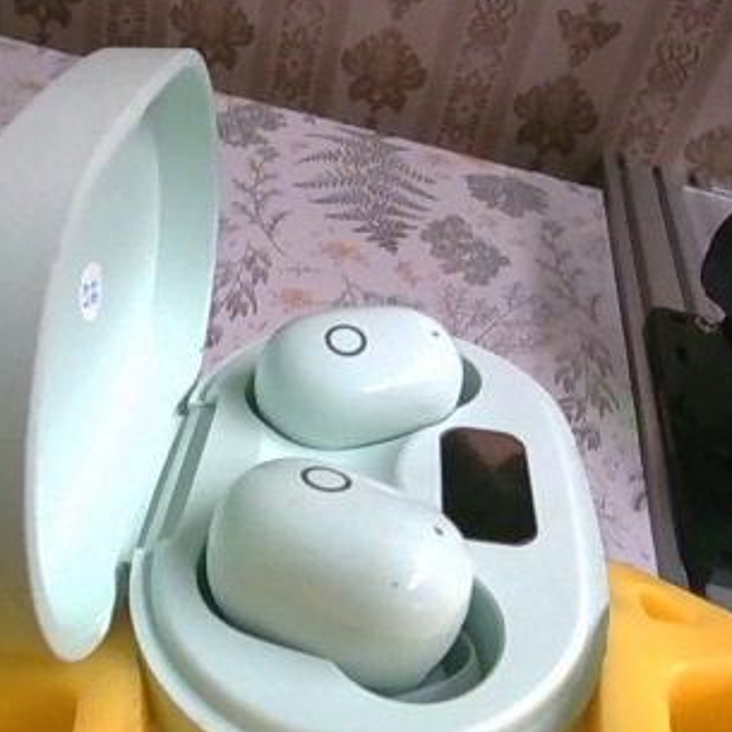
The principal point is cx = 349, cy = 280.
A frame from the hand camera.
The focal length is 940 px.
With axes x right, y down, z forward, give the vector in meters that goes from the camera to the lid.
=> -0.017, -0.003, 0.056
If the camera's axes are x right, y down, z forward, what are the coordinates of the seated earbud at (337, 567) relative to the camera, in meters?
=> -0.001, 0.021, 0.068
